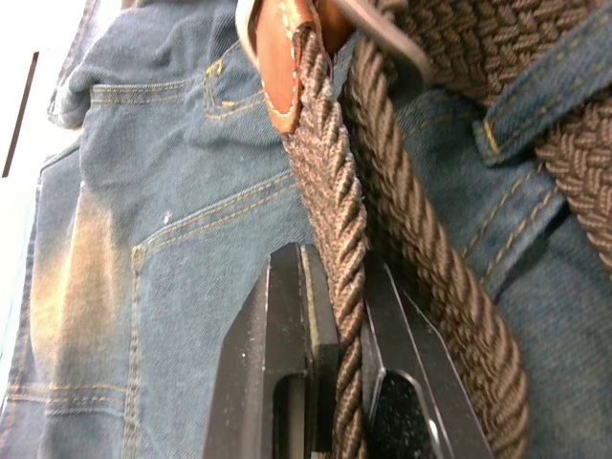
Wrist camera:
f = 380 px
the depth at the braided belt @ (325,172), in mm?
Approx. 68 mm
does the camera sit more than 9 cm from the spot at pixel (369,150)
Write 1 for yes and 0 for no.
0
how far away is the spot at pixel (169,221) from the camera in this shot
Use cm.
Approx. 20.2 cm
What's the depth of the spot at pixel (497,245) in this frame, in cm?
Approx. 9.9 cm
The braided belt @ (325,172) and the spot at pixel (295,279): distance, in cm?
Approx. 2.0 cm
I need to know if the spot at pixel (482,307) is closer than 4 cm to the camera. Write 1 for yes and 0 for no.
0
